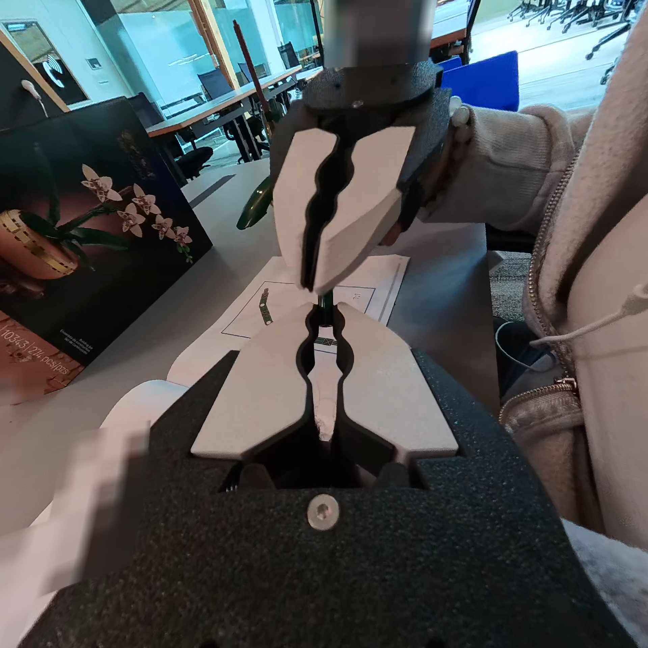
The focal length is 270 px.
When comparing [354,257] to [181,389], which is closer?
[354,257]

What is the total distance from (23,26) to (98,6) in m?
1.00

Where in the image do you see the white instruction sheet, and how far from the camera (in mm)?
[368,280], 271 mm

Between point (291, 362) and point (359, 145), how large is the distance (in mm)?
112

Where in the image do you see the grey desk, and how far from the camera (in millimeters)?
[147, 336], 304 millimeters

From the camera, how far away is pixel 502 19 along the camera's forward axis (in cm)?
457.1

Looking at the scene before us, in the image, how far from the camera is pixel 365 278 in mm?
274

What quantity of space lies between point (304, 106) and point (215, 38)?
16.577 ft

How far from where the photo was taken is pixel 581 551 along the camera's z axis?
70 millimetres

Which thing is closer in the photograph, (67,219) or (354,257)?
(354,257)

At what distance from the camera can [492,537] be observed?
0.151 ft

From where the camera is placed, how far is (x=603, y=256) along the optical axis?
134 millimetres

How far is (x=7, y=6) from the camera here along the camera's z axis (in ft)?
10.39

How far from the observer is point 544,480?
13.4cm

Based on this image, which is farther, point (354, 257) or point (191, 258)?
point (191, 258)

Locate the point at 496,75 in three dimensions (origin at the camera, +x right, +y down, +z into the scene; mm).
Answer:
(207, -297, 325)

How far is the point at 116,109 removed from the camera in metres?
0.29

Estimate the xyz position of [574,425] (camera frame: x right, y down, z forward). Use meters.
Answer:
(0.119, 0.048, 0.130)

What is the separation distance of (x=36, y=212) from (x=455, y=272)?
383 millimetres
